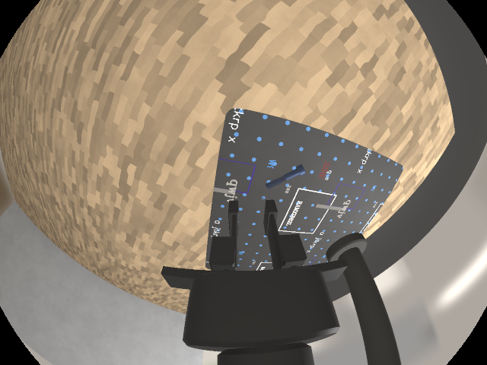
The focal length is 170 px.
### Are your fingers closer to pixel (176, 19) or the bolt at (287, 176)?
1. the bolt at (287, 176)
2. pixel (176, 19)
1.

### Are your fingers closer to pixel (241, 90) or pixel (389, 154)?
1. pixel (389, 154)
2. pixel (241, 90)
2.

